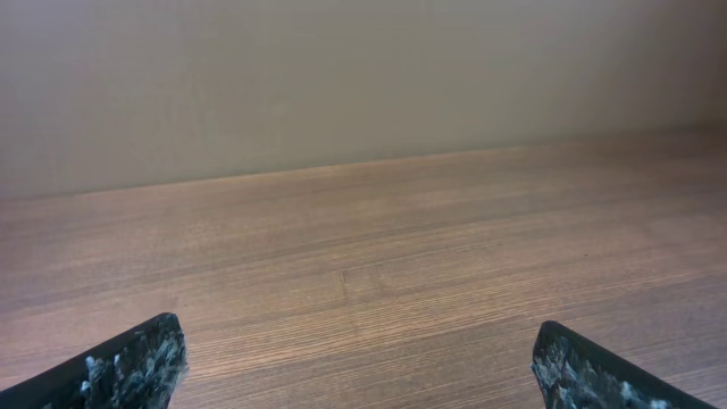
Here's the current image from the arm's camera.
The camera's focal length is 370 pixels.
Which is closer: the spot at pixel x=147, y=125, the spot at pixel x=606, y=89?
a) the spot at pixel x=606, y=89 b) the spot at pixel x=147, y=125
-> b)
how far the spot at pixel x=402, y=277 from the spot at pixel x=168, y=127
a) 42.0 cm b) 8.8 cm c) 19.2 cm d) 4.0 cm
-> a)
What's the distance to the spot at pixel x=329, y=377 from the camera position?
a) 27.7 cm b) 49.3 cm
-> a)
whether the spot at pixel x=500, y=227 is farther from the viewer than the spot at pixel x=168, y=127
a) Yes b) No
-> b)
